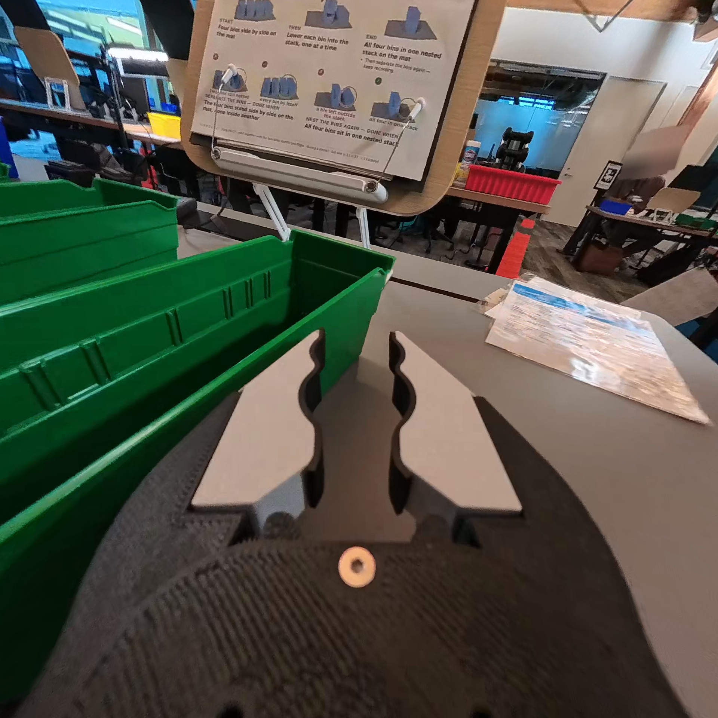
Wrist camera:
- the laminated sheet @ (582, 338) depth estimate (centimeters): 42.3
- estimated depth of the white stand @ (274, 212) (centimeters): 44.7
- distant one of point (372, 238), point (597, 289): point (597, 289)
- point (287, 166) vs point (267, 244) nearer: point (267, 244)
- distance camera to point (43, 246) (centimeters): 22.1
